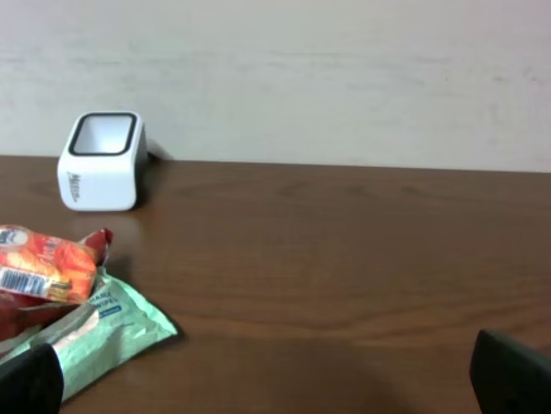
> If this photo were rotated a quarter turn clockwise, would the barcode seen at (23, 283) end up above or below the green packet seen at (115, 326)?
above
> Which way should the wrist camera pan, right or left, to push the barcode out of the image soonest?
right
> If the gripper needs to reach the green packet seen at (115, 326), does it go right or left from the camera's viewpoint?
left
